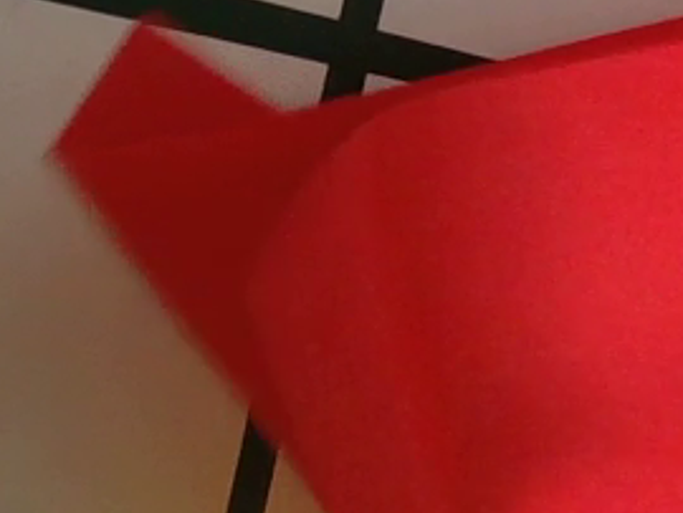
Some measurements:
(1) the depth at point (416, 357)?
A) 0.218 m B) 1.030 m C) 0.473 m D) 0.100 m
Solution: D)
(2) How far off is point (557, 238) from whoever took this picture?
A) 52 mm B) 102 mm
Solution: B)
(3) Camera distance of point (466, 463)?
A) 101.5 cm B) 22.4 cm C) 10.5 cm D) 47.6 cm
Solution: C)
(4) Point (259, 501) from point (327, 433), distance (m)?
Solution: 0.009 m
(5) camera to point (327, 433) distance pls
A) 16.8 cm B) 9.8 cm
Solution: B)
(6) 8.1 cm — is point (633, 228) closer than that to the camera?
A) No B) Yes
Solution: A)
